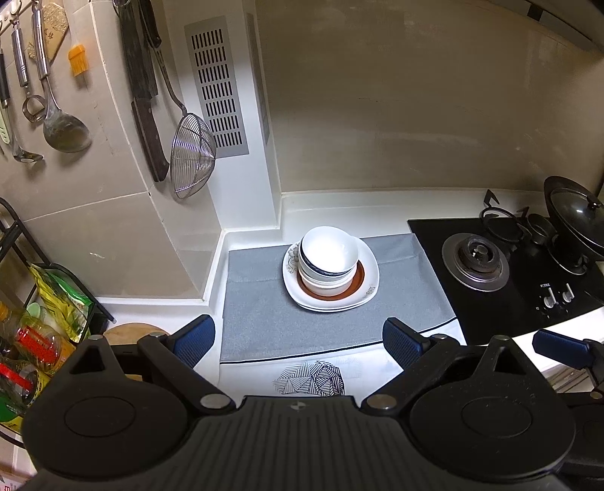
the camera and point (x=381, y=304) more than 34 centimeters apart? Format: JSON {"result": true}
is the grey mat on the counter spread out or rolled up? spread out flat
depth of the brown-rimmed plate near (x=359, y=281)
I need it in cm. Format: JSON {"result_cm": 61.4}
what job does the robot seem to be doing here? probably handling or tidying dishes
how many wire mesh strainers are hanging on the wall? just one
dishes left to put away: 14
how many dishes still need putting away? there are 14 dishes left to put away.
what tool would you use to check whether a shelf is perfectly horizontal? a spirit level
